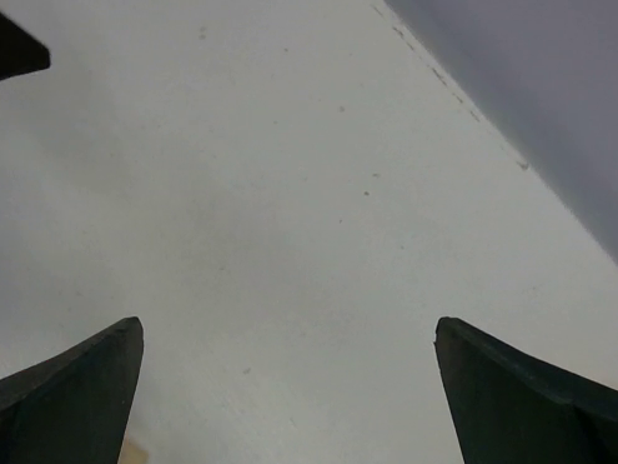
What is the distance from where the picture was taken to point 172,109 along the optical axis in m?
0.52

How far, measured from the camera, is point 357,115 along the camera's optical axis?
58.0 cm

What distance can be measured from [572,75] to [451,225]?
0.23 m

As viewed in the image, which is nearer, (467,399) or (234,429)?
(467,399)

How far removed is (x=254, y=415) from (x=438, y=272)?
0.808ft

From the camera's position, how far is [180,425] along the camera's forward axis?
41.5cm

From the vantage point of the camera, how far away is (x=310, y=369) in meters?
0.46

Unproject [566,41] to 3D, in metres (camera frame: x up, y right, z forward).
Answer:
(0.213, 0.288, 0.563)

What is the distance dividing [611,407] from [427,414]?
43.0cm

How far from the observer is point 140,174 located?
0.49 m

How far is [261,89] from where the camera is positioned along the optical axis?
559 mm

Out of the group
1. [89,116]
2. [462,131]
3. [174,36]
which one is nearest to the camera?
[89,116]

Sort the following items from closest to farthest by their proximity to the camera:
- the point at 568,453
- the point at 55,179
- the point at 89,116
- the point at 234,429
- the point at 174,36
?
the point at 568,453
the point at 234,429
the point at 55,179
the point at 89,116
the point at 174,36

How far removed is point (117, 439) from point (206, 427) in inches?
12.68

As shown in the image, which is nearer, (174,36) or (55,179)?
(55,179)

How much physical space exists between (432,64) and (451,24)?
0.07 m

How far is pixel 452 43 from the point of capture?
2.162 feet

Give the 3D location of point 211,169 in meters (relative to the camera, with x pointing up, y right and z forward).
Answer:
(0.064, -0.100, 0.508)

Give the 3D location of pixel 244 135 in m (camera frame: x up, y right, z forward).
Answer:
(0.103, -0.070, 0.532)

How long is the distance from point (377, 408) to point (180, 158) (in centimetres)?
31.7

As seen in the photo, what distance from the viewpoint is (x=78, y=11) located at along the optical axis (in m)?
0.54

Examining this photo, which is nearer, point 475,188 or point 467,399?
point 467,399

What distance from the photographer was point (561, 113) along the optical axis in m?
0.61
